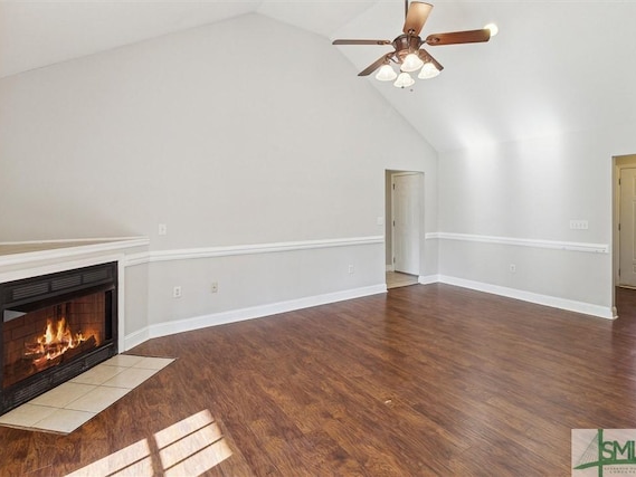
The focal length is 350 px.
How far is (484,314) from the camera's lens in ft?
15.1

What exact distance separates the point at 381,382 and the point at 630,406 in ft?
5.64

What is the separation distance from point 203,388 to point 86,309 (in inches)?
53.5

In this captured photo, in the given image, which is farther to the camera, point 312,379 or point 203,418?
point 312,379

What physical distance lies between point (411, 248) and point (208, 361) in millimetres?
4780

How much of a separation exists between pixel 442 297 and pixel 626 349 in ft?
7.87

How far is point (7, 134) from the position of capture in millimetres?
3134

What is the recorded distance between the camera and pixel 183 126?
3967mm

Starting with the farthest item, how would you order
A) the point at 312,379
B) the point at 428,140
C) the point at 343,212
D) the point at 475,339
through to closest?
1. the point at 428,140
2. the point at 343,212
3. the point at 475,339
4. the point at 312,379

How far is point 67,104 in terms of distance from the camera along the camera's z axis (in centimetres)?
336

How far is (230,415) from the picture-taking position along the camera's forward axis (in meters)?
2.41

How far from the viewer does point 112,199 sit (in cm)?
360

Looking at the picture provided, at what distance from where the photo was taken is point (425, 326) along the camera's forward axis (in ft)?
13.6

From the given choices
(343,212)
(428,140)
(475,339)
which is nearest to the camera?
(475,339)

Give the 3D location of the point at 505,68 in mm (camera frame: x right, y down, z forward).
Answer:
(2308, -2084, 4223)

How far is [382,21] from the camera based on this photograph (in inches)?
171

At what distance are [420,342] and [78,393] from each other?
3044 mm

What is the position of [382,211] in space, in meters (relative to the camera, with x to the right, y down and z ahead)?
(1.08, -0.44, 5.74)

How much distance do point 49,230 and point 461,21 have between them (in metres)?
4.77

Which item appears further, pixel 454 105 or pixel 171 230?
pixel 454 105

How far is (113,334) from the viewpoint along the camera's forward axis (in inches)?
135

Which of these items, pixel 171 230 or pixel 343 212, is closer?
pixel 171 230

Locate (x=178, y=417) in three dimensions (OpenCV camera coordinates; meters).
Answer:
(-0.94, 1.21, 2.39)
